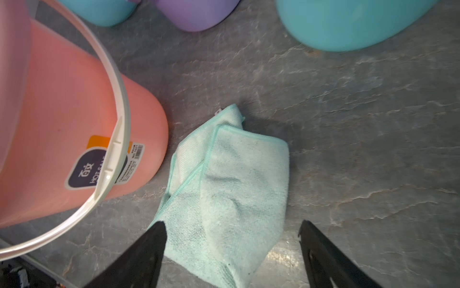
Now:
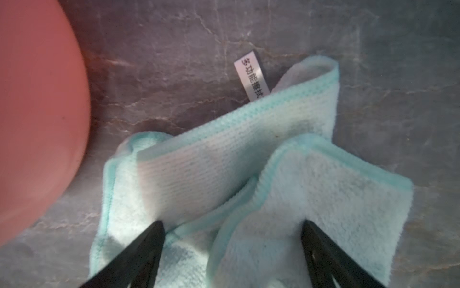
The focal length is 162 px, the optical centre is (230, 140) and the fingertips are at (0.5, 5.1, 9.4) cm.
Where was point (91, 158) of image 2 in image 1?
[166, 160]
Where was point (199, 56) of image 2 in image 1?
[203, 114]
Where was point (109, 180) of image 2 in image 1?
[171, 166]
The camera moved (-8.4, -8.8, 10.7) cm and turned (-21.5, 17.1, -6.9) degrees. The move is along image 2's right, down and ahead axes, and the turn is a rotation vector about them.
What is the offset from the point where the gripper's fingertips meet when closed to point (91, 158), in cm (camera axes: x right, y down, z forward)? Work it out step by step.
Match in image 1: (166, 160)
Lens distortion: small
With the camera's turn undone = (166, 160) rotated by (21.5, -17.1, 6.9) degrees = (98, 82)
Shift in y = 82 − 158 = -76 px
Pixels from centre = 82 − 140 = -58 px
Depth = (focal length × move down − pixels from centre × move ahead) / shift = (162 × (-8.8) − (-58) × 10.7) / (-76) = (-1425.6 − (-620.6)) / (-76) = -805 / (-76) = 10.6 cm
Right of the camera = (x − centre x) × depth / focal length = (91 − 230) × 10.6 / 162 = -9.1 cm
Down from the camera = (y − centre y) × depth / focal length = (158 − 140) × 10.6 / 162 = 1.2 cm
Offset = (right, down, depth) − fingertips = (-9.1, 1.2, 10.6) − (0.5, 5.1, 9.4) = (-9.6, -3.9, 1.2) cm
Would the fingertips close on that exact spot? no
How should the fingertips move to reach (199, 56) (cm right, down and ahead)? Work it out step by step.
Match in image 1: (203, 114)
Lens distortion: small
With the camera's turn undone = (203, 114) rotated by (21.5, -17.1, 6.9) degrees = (148, 29)
Shift in x = 148 − 199 = -51 px
Pixels from centre = 148 − 230 = -82 px
Depth = (focal length × move right − pixels from centre × move ahead) / shift = (162 × (-8.4) − (-82) × 10.7) / (-51) = (-1360.8 − (-877.4)) / (-51) = -483.4 / (-51) = 9.5 cm
Right of the camera ≈ -1.8 cm
Down from the camera ≈ -4.6 cm
Offset = (right, down, depth) − fingertips = (-1.8, -4.6, 9.5) − (0.5, 5.1, 9.4) = (-2.3, -9.7, 0.1) cm
Would the fingertips close on that exact spot? no
